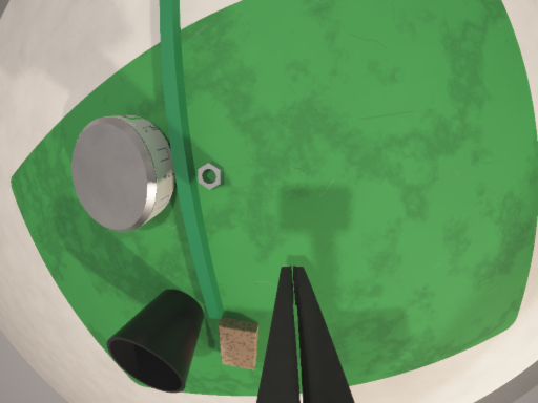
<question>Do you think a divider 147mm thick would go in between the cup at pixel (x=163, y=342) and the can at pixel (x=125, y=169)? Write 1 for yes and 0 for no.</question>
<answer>0</answer>
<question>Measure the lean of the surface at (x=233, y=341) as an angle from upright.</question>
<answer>About 90°</answer>
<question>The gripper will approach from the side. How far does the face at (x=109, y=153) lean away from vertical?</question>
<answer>About 90°</answer>
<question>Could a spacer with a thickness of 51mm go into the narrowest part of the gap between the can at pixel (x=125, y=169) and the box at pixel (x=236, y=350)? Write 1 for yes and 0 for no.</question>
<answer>1</answer>
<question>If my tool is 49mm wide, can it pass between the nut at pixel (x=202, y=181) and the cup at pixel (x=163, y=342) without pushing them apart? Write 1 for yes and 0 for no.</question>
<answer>1</answer>
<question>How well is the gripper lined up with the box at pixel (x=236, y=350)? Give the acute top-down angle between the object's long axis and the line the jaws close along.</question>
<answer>About 86°</answer>
